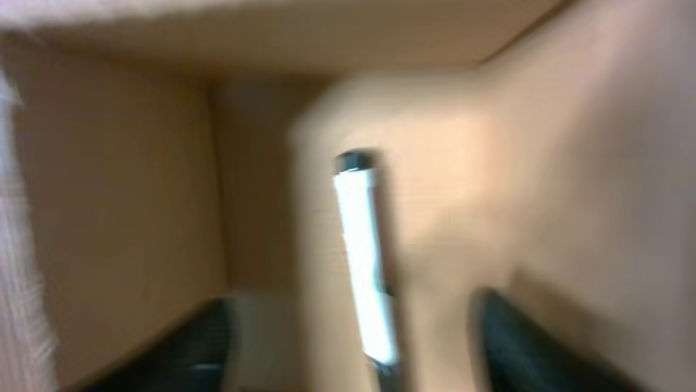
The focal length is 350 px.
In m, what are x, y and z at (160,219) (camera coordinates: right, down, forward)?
(-0.074, 0.010, 0.140)

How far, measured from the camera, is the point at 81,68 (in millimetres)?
107

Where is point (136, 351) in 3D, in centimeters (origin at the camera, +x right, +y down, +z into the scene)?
(-3.8, 2.9, 6.4)

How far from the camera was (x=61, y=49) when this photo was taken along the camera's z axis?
0.337 feet

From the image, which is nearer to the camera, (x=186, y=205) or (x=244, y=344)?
(x=186, y=205)

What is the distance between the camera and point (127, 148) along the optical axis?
0.410 ft

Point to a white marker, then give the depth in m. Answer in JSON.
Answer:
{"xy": [365, 261], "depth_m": 0.172}

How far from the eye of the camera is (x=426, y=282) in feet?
0.58

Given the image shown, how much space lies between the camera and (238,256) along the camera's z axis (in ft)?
0.61

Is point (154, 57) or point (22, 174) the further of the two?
point (154, 57)

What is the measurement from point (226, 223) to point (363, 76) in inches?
3.96

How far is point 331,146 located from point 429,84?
0.05m

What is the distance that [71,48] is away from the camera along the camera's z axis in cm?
10.4

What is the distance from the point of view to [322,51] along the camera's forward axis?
122mm

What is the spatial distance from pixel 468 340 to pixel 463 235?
5.5cm

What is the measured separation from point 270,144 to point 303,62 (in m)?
0.05

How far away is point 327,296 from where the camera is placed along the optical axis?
0.603 ft

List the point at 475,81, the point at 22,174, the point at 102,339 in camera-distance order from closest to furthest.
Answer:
1. the point at 22,174
2. the point at 102,339
3. the point at 475,81
